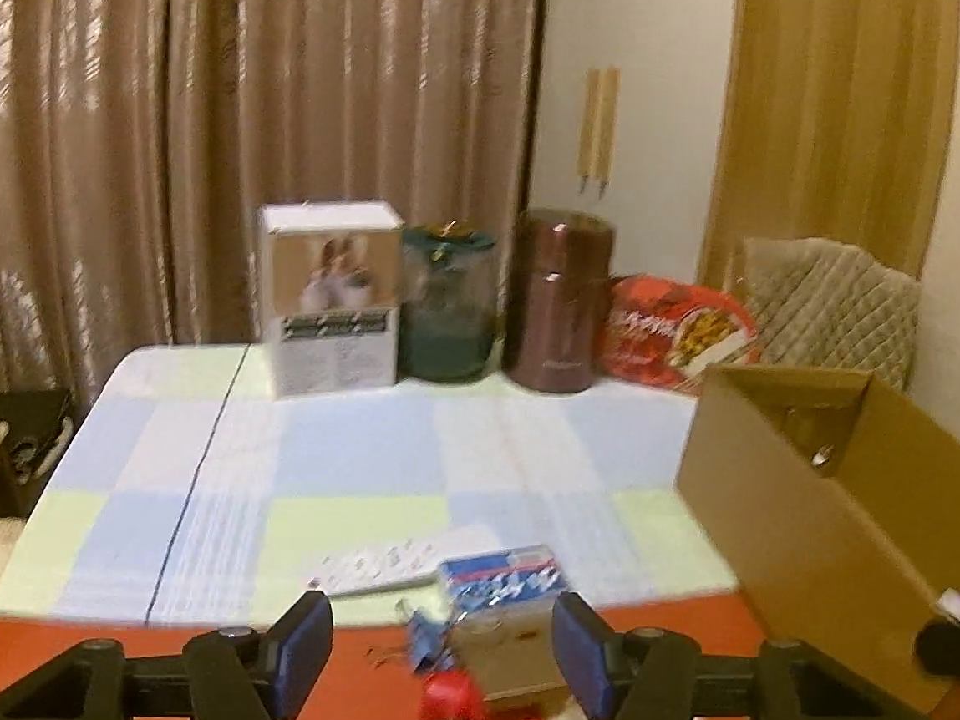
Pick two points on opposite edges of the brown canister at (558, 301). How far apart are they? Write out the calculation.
Real size ≈ 11.1 cm
Opposite edges: (509, 296), (608, 307)
Size in pixels = √((608 - 509)² + (307 - 296)²) = 100 px
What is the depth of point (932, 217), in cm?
78.9
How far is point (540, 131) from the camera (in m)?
1.332
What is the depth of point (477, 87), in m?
1.358
